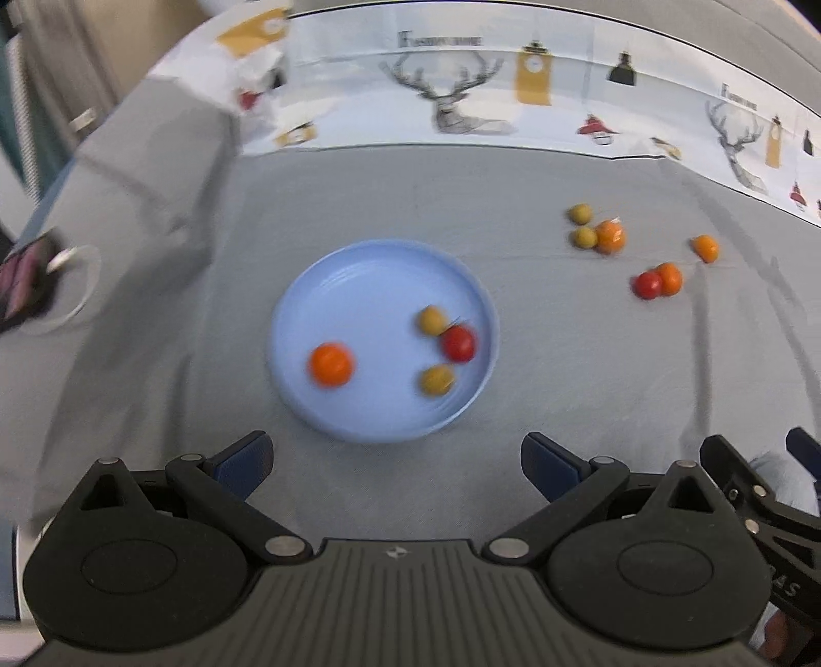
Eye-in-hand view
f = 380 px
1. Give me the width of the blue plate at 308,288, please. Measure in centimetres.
19.7
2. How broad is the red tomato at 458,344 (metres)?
0.032
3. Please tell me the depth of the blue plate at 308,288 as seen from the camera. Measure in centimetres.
35.4
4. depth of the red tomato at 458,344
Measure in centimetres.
32.0
